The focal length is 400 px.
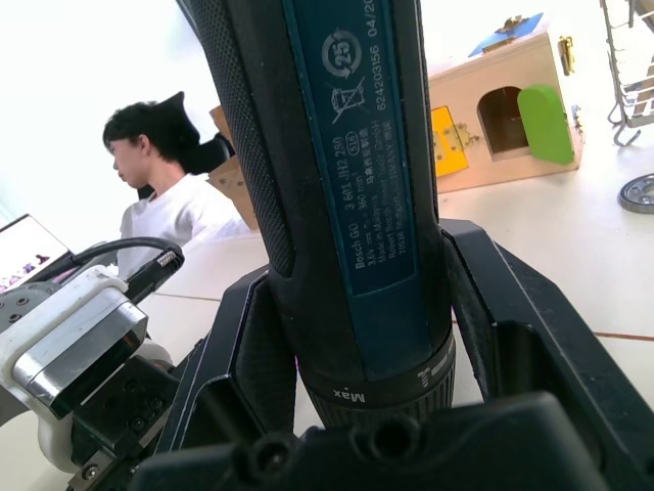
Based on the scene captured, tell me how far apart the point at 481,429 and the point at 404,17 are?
0.201 feet

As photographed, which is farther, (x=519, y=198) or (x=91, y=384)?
(x=519, y=198)

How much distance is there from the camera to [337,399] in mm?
87

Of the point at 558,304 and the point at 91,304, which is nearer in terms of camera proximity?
the point at 558,304

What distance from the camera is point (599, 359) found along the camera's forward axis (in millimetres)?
62

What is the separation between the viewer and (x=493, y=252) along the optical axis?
2.88 inches

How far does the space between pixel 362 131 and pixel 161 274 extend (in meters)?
0.115

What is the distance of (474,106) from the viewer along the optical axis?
38.3 cm

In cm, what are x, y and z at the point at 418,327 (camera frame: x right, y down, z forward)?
(1.8, 1.7, 8.0)

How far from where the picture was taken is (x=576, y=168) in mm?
391

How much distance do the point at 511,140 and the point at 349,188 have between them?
39.0 centimetres

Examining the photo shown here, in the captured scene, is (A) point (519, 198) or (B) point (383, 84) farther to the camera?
(A) point (519, 198)

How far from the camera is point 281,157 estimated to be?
6.3cm

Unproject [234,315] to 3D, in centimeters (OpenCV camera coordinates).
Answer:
(-1.8, 1.4, 7.5)

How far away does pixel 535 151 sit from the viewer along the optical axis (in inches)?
14.94

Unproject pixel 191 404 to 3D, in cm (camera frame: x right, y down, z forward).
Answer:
(-2.1, 2.5, 6.1)

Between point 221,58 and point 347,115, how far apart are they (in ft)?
0.070

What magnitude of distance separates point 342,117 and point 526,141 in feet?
1.293

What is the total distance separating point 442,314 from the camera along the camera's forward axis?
86 millimetres

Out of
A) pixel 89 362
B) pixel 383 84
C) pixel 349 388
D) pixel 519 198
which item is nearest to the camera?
pixel 383 84

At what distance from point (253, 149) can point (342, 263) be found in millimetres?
24

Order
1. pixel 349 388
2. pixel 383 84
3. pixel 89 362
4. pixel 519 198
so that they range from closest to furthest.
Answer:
pixel 383 84
pixel 349 388
pixel 89 362
pixel 519 198

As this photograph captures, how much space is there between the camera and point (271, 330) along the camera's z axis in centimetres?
8.2
